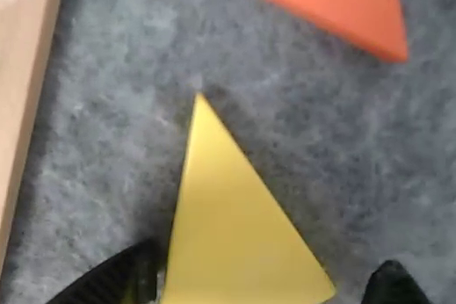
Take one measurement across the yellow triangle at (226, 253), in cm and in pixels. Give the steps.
Real span ~ 4.2 cm
Opposite edges: (171, 244), (322, 270)
Span in pixels = sqrt((322 - 171)**2 + (270 - 244)**2) = 153 px
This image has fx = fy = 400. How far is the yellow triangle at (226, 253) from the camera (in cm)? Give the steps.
Distance from the camera = focal length * real span / span in pixels = 400 * 4.2 / 153 = 11.0 cm
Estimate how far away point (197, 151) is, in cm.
10.1
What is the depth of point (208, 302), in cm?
11.4
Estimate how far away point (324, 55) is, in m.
0.097
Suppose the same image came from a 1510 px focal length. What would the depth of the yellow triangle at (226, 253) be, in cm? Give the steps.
Distance from the camera = focal length * real span / span in pixels = 1510 * 4.2 / 153 = 41.5 cm
